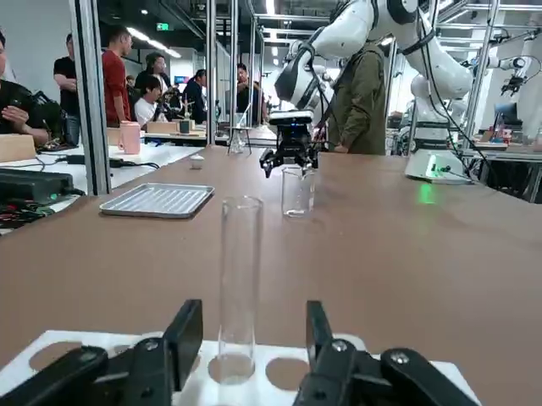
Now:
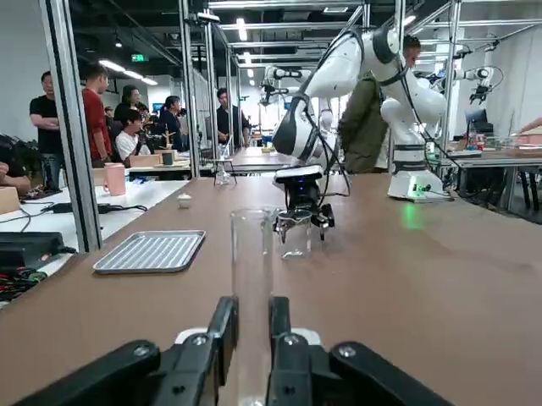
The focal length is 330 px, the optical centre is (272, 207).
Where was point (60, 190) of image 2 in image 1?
[76, 146]
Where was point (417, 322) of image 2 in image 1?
[423, 281]
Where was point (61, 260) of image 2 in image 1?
[69, 201]
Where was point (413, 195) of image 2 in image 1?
[431, 176]
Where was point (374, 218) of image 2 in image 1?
[388, 192]
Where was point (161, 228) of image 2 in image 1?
[171, 182]
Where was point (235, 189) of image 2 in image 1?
[249, 159]
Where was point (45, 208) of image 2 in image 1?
[59, 159]
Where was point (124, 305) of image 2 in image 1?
[126, 241]
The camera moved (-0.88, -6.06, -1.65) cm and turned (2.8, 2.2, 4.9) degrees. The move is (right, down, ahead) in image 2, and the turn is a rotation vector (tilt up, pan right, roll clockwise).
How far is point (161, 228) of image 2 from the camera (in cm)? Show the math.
Match in image 1: (171, 182)
Lens distortion: small
Corrected for the turn = (171, 182) rotated by (-2.8, -2.2, -4.9) degrees = (156, 207)
Shift in y = 207 - 228 = -21 px
Pixels from centre = 207 - 207 = 0 px
Depth = (focal length × move down - pixels from centre × move ahead) / shift = (330 × (-6.06) - 0 × (-1.65)) / (-21) = (-1999.8 - 0) / (-21) = -1999.8 / (-21) = 95.2 cm
